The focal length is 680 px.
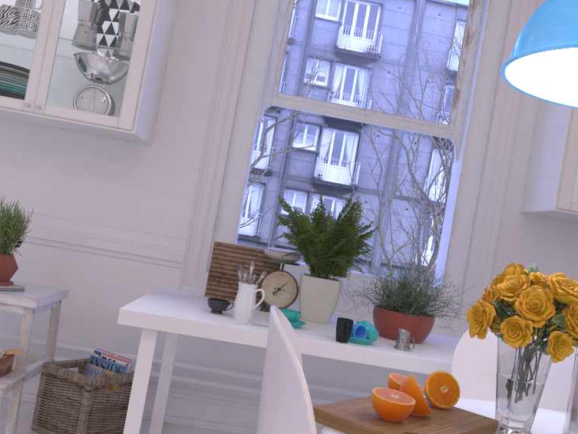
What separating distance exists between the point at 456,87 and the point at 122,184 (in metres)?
1.71

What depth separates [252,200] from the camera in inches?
259

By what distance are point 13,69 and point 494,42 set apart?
2199 mm

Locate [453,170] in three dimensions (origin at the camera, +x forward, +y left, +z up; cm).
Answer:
(344, -84, 24)

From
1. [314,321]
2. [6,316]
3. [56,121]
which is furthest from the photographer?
[6,316]

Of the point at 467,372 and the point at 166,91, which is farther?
the point at 166,91

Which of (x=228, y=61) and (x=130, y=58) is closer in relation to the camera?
(x=130, y=58)

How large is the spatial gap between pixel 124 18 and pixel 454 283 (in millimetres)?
1921

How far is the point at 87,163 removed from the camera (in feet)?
10.5

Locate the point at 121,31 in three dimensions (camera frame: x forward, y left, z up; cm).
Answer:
(283, 69, 76)

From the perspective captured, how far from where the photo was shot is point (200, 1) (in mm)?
3234

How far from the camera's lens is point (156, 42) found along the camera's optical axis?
2.94 metres

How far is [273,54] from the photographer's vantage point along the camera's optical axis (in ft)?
11.1

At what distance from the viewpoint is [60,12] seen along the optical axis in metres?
2.82

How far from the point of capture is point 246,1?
10.6 feet

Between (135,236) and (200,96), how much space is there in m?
0.72

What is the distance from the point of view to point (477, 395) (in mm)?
2017

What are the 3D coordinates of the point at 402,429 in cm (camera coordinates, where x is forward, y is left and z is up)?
(117, -20, -37)

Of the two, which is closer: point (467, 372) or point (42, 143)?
point (467, 372)

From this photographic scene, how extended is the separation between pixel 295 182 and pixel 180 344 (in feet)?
11.6

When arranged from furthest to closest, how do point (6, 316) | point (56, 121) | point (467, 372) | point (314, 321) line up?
point (6, 316) > point (56, 121) > point (314, 321) > point (467, 372)

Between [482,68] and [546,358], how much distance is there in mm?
2260

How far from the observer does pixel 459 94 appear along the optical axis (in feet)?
11.1
